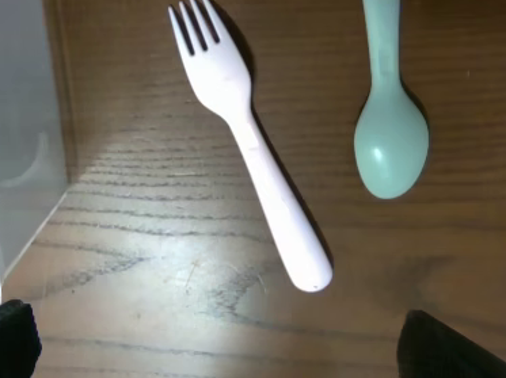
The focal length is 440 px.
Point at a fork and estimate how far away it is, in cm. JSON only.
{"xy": [220, 80], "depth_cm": 19.4}
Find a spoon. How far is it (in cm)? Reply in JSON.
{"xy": [392, 134], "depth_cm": 19.9}
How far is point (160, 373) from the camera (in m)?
0.265
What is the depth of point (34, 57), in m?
0.205
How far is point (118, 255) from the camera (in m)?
0.240
